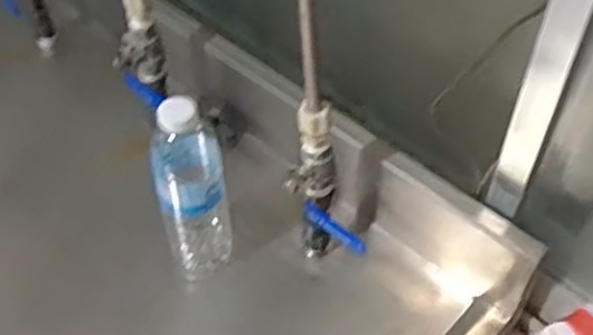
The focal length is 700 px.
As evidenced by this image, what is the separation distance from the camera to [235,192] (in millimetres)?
798

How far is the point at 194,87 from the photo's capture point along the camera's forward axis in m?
0.84

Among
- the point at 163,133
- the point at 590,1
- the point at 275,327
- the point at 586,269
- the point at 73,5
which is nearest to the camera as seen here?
the point at 590,1

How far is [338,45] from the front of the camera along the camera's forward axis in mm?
993

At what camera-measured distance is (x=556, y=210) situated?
0.62 meters

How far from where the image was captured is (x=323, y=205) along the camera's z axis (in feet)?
2.14

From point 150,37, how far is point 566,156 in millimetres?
421

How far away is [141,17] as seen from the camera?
2.296 ft

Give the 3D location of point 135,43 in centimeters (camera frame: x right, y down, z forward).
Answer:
(-16.5, -12.7, 71.4)

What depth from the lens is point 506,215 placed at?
25.41 inches

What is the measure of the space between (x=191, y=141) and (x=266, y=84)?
0.25 m

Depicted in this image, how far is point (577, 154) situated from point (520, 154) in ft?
0.15

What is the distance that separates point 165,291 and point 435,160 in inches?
13.41

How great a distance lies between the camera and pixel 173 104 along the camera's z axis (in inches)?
22.48

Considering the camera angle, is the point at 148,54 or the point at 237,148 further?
the point at 237,148

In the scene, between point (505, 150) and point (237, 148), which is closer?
point (505, 150)

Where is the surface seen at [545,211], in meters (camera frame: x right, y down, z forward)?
(0.223, 0.039, 0.624)

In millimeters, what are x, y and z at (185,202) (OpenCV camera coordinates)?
(-99, 31, 619)

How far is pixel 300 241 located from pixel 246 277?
0.220 ft

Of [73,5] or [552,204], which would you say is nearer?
[552,204]

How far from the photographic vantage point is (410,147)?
80.9 cm

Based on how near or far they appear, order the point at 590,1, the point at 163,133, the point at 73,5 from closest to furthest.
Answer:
1. the point at 590,1
2. the point at 163,133
3. the point at 73,5

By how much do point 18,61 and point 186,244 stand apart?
0.42 m
